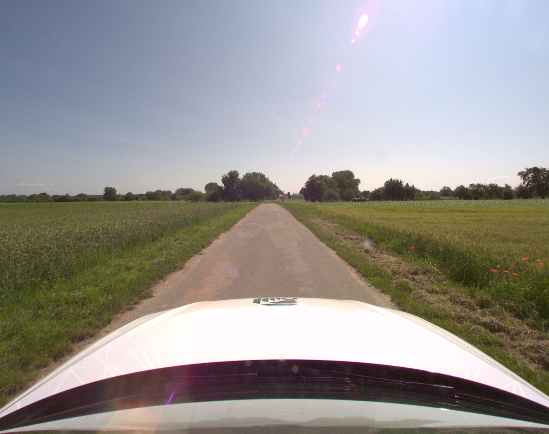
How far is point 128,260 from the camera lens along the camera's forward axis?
566 cm

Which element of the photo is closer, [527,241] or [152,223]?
[527,241]

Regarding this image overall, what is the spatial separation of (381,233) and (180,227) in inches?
306

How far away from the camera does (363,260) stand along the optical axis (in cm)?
612

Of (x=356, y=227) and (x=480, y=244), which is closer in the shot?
(x=480, y=244)

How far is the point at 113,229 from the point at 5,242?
92.3 inches

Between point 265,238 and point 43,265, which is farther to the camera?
point 265,238

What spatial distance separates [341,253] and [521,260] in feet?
11.3

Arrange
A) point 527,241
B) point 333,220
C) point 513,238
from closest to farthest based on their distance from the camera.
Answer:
point 527,241 < point 513,238 < point 333,220

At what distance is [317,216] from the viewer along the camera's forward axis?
17.0 m

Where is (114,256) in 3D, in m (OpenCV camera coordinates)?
(-3.68, 0.90, 6.33)

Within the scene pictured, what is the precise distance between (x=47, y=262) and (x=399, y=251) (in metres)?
7.75

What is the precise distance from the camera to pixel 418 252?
6447 millimetres

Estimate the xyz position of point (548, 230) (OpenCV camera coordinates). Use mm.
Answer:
(8994, 420, 9131)

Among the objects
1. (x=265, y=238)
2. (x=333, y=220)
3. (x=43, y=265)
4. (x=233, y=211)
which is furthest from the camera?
(x=233, y=211)

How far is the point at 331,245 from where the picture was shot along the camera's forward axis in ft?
26.6

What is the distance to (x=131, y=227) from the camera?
28.0 ft

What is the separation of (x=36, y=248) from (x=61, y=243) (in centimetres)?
41

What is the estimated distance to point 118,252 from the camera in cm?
699

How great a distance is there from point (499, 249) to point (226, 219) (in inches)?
521

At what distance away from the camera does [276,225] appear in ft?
45.1

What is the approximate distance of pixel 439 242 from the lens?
594cm

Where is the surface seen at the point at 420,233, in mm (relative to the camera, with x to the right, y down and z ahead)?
(3559, 377, 6767)
